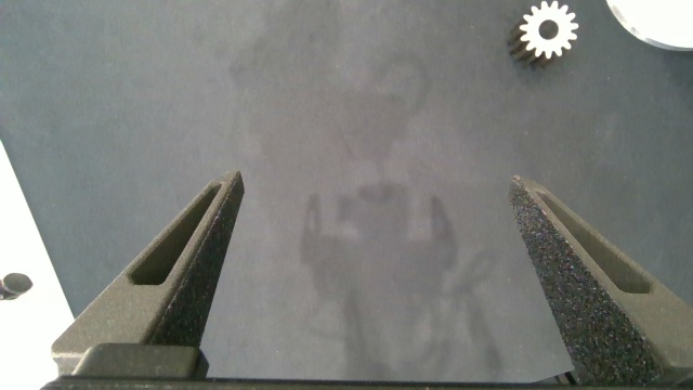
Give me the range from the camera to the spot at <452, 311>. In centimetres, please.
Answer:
30 centimetres, roughly.
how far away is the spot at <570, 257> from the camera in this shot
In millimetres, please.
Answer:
I'd estimate 89 millimetres.
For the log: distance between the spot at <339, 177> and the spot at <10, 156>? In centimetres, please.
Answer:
It's about 30 centimetres.
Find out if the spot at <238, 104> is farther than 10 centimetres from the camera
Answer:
Yes
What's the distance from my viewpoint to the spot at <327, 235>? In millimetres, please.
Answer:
Roughly 307 millimetres.
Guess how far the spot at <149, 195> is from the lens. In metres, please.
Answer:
Somewhere near 0.31 metres.
